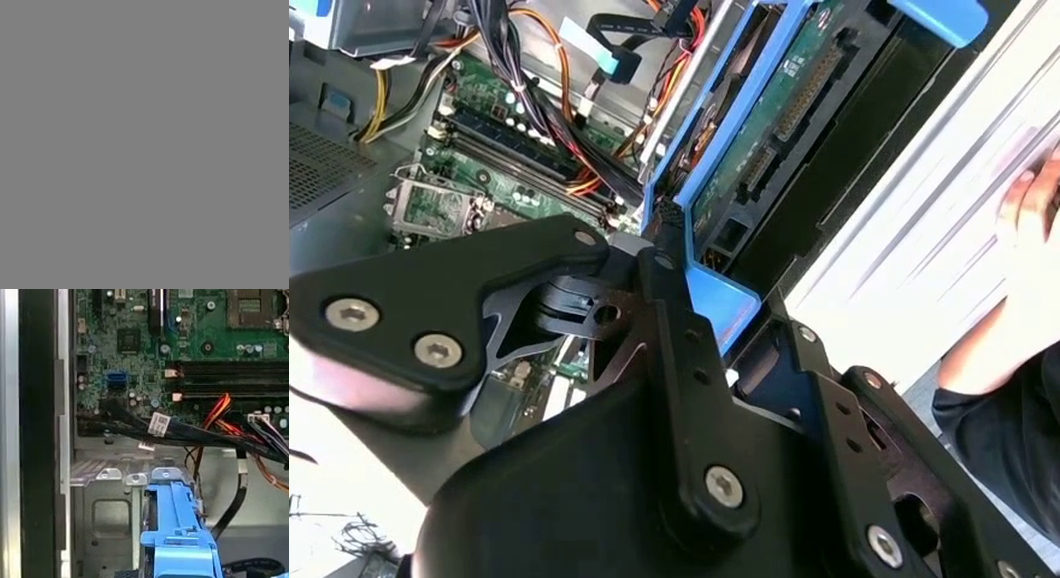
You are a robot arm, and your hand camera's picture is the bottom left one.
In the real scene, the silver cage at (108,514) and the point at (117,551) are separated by 1.4 inches, point to point.
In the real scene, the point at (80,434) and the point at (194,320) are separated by 5.7 inches, point to point.
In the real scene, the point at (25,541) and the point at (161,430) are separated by 5.1 inches, point to point.
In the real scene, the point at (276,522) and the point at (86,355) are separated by 9.3 inches, point to point.
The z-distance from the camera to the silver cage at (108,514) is 16.5 inches.
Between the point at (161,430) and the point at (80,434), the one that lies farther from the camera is the point at (80,434).
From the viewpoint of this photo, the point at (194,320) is 15.6 inches away.
